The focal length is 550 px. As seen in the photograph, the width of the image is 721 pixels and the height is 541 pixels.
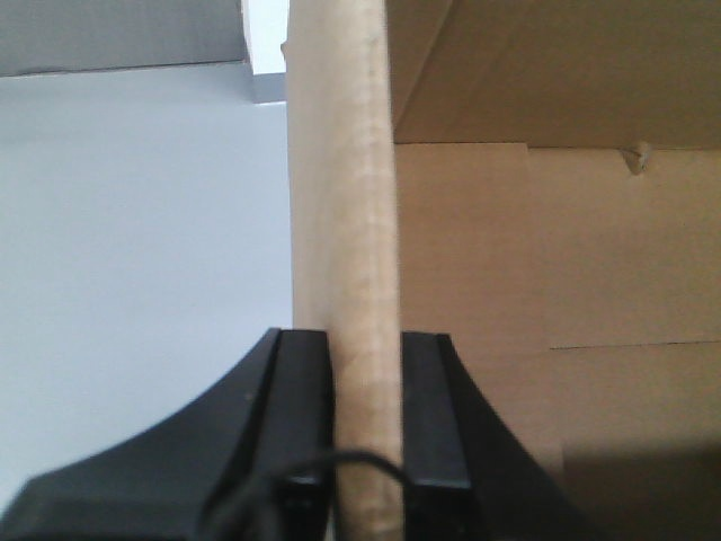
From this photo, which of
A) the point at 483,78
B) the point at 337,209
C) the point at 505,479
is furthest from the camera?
the point at 483,78

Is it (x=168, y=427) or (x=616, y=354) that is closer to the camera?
(x=168, y=427)

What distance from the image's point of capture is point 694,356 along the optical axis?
354 millimetres

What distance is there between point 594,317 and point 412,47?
0.208 metres

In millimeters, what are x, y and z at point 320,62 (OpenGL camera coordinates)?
(-6, 39, -118)

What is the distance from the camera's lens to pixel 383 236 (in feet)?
0.294

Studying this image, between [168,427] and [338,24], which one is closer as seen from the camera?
[168,427]

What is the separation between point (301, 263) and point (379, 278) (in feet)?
0.249

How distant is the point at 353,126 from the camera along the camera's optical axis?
0.097m

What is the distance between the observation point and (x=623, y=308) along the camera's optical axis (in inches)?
13.98

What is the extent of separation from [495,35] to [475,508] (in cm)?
22.5

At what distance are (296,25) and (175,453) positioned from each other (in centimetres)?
12.2

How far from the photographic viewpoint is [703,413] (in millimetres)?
348

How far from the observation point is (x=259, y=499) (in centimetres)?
6.6

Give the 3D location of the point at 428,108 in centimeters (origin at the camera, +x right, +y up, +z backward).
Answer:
(4.4, 7.5, -30.5)

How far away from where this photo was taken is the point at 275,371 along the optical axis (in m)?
0.094

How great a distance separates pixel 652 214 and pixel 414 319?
18.3cm

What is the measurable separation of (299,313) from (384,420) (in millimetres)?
88

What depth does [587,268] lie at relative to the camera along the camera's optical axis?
356 millimetres

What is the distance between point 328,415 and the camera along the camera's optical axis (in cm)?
8.4

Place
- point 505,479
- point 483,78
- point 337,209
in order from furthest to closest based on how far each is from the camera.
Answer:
point 483,78 > point 337,209 > point 505,479

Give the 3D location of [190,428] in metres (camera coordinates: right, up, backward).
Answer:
(-0.020, -0.024, -0.072)
